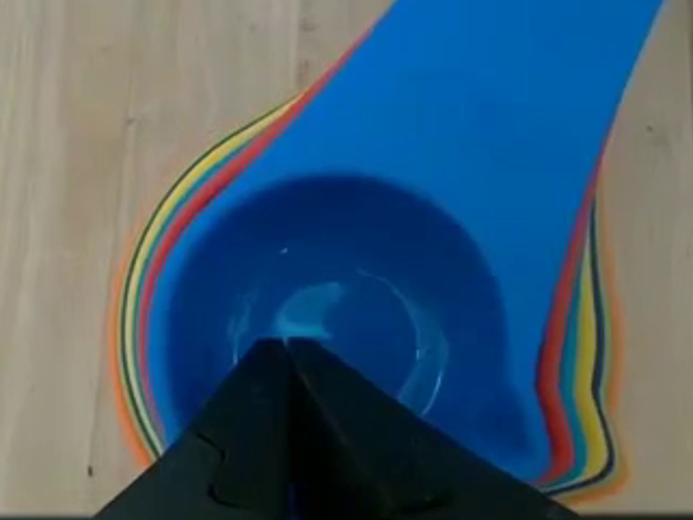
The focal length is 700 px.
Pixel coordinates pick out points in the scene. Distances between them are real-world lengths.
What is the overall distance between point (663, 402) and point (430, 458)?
0.368ft

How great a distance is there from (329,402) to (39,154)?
141mm

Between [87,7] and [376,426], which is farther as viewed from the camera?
[87,7]

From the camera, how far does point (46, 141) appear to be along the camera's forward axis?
0.186 meters

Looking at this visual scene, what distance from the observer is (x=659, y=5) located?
18.1 centimetres

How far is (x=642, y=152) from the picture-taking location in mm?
174

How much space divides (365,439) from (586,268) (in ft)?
0.364

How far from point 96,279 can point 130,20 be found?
0.075m

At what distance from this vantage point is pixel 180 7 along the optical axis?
19.1 centimetres

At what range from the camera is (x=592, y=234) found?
0.563 feet

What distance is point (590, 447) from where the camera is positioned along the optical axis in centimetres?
16.1

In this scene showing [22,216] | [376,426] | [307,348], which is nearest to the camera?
[376,426]

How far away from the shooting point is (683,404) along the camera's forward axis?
163mm

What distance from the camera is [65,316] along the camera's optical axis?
0.575ft

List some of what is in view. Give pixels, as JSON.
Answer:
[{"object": "measuring cups", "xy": [359, 326]}]

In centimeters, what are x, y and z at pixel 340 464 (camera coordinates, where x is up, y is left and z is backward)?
(-2.1, 0.1, -7.3)

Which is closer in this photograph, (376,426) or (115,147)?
(376,426)

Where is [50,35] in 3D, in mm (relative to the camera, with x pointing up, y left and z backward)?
(66, 86, -192)
